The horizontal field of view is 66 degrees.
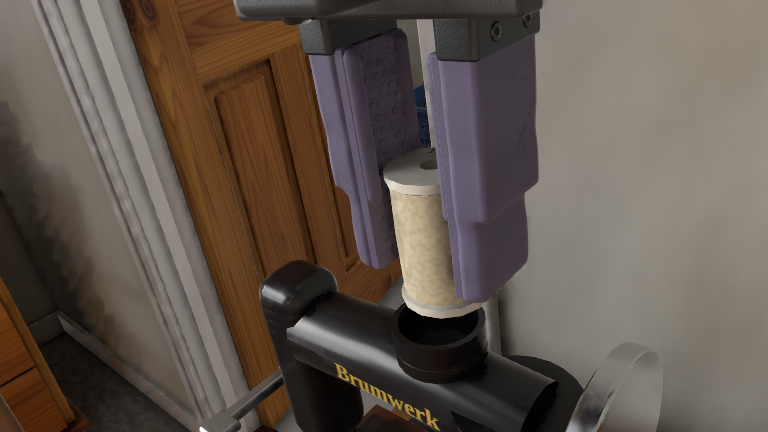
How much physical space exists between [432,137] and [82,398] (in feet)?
5.014

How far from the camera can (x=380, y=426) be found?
470 mm

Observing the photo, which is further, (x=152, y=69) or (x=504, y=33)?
(x=152, y=69)

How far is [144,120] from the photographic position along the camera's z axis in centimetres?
106.4

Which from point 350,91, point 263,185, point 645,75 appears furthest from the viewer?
point 263,185

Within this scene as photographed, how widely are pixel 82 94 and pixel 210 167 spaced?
25.9 centimetres

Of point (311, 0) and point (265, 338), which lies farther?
point (265, 338)

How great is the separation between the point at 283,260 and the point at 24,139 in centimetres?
65.0

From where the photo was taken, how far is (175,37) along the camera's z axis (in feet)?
3.446

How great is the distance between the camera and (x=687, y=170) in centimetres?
39.5

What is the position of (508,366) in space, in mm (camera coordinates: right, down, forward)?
(56, 68, 267)

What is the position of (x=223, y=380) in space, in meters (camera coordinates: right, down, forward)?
(-0.356, 0.365, 1.310)

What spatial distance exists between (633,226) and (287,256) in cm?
105.1

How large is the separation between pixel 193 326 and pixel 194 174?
0.331m

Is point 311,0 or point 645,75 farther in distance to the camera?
point 645,75

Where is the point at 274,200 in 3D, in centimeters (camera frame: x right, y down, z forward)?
(-24.8, -3.5, 133.8)

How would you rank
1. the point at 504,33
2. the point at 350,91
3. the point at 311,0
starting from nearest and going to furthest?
the point at 311,0, the point at 504,33, the point at 350,91

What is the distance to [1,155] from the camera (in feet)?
5.075

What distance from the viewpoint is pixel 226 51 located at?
115.9 cm

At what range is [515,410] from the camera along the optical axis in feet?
0.813

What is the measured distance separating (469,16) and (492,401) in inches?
7.09

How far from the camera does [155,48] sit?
40.03 inches

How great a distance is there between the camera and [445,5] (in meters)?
0.126
